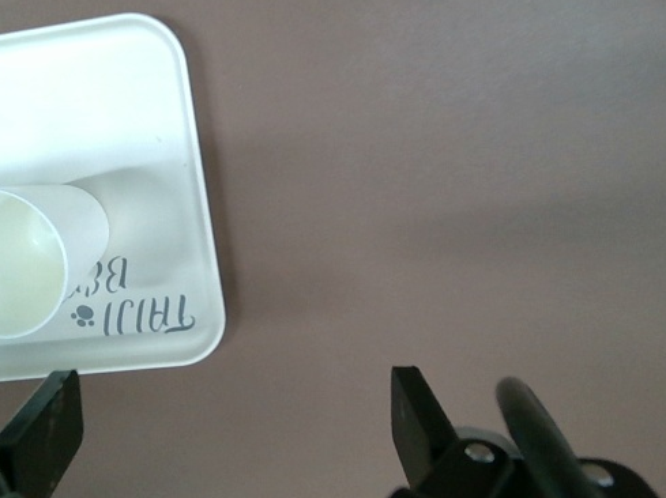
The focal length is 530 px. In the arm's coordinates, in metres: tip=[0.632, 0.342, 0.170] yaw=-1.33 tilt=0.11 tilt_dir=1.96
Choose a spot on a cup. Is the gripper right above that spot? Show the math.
Cup: at (8, 251)
Spot straight below the gripper: (279, 243)
Gap right in the image ≈ -0.162 m
Gap up in the image ≈ 0.001 m
Image right, in the arm's axes = (cos(yaw), sin(yaw)) = (cos(-1.33), sin(-1.33)) = (0.238, -0.971)
Image up, in the arm's axes = (-sin(yaw), cos(yaw)) = (0.971, 0.238)
Move = gap right × image right + gap up × image up = -0.162 × (0.238, -0.971) + 0.001 × (0.971, 0.238) = (-0.038, 0.158) m
Goal = tip + move = (0.632, 0.342) + (-0.038, 0.158) = (0.594, 0.500) m
Length of the move = √((-0.038)² + 0.158²) = 0.163 m
Lined up (within 0.02 m)? 0.163 ≥ 0.02, so no
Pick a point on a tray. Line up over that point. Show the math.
Tray: at (81, 104)
Spot straight below the gripper: (279, 243)
Gap right in the image ≈ -0.122 m
Gap up in the image ≈ 0.089 m
Image right, in the arm's axes = (cos(yaw), sin(yaw)) = (cos(-1.33), sin(-1.33)) = (0.238, -0.971)
Image up, in the arm's axes = (-sin(yaw), cos(yaw)) = (0.971, 0.238)
Move = gap right × image right + gap up × image up = -0.122 × (0.238, -0.971) + 0.089 × (0.971, 0.238) = (0.057, 0.140) m
Goal = tip + move = (0.632, 0.342) + (0.057, 0.140) = (0.689, 0.482) m
Length of the move = √(0.057² + 0.140²) = 0.151 m
Lined up before moving (within 0.02 m)? 0.151 ≥ 0.02, so no
